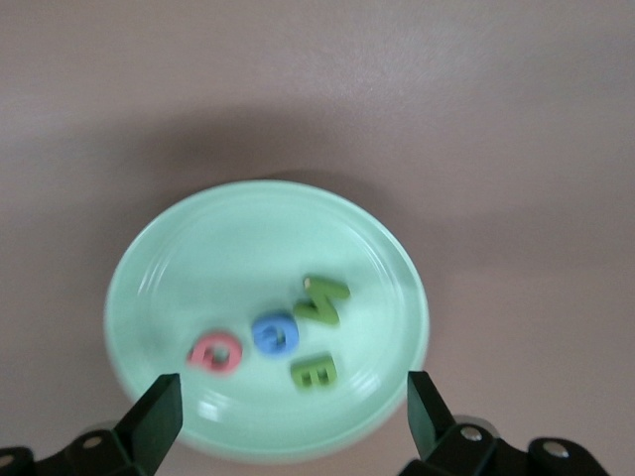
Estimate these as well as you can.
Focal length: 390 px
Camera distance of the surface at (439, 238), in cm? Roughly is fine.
I'd say 25 cm.
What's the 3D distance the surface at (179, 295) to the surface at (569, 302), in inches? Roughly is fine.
Best guess: 11 in.
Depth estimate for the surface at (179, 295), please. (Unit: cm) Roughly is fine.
Approximately 25 cm.
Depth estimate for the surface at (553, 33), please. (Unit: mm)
I'd say 214 mm.
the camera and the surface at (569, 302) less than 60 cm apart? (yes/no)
yes
